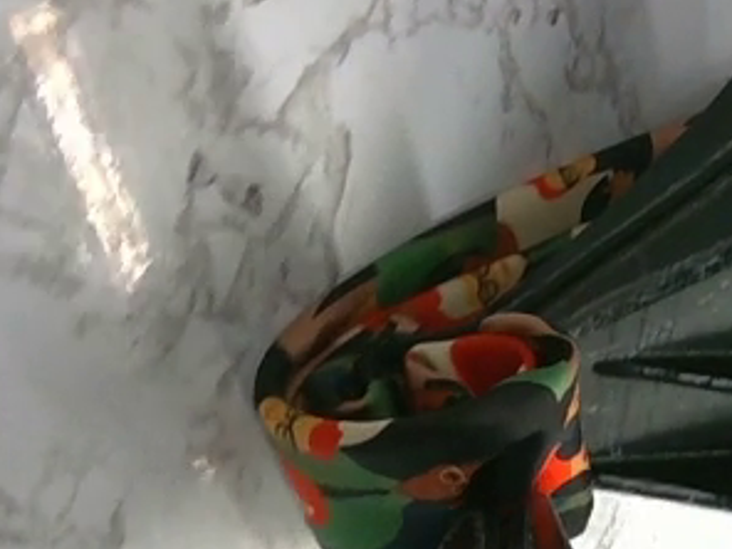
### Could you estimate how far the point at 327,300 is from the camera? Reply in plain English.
The image puts the point at 327,300 at a depth of 15.6 cm.

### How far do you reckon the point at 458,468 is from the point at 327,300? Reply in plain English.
Taking depth into account, the point at 458,468 and the point at 327,300 are 3.9 cm apart.

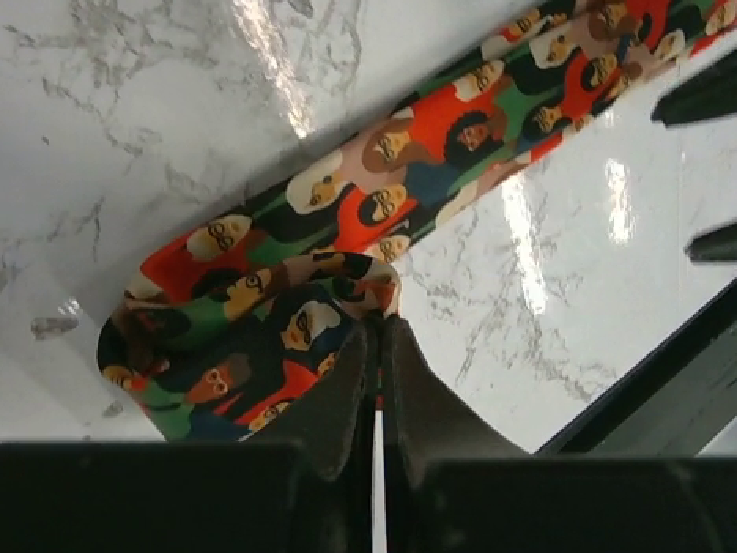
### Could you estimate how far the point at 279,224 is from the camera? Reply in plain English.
The image puts the point at 279,224 at a depth of 16.9 cm.

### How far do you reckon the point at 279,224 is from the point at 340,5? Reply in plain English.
Taking depth into account, the point at 279,224 and the point at 340,5 are 6.0 cm apart.

